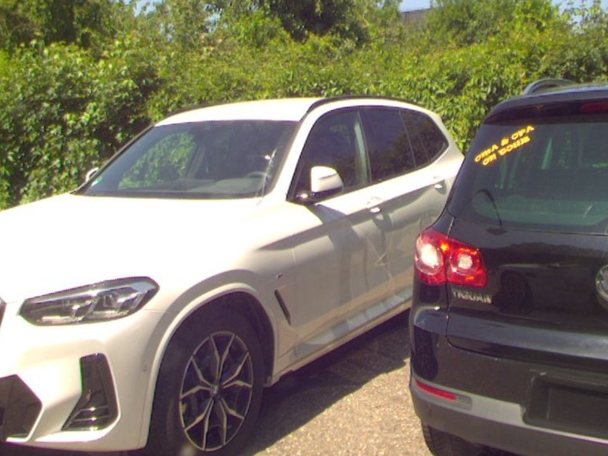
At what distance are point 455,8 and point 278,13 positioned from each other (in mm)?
13112

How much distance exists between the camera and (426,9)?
28392 mm

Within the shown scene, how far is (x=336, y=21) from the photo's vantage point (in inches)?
637

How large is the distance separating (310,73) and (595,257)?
7378 millimetres

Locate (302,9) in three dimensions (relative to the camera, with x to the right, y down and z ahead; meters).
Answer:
(-0.02, -4.27, 15.54)

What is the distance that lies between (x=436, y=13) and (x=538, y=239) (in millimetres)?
27072

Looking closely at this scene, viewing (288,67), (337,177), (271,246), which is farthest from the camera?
(288,67)

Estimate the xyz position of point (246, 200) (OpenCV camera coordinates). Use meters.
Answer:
(-0.30, -0.15, 4.13)

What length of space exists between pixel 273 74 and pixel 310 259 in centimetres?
631

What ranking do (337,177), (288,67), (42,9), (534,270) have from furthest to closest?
(42,9), (288,67), (337,177), (534,270)

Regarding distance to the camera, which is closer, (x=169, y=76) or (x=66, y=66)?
(x=169, y=76)

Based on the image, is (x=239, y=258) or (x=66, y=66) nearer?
(x=239, y=258)

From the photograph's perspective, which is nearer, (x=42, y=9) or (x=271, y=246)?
(x=271, y=246)

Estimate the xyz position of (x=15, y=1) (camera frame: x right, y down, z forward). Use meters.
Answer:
(-6.04, -4.59, 16.07)

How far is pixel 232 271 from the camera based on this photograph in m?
3.62

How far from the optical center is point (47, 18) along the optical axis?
16.2 m

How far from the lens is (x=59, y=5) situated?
16.9m

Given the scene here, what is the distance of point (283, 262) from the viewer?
3.98m

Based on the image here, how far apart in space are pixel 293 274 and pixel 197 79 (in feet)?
23.2

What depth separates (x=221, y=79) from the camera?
1039cm

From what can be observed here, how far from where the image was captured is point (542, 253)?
8.49 ft

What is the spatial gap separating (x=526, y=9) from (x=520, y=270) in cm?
2519

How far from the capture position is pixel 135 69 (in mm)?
10950
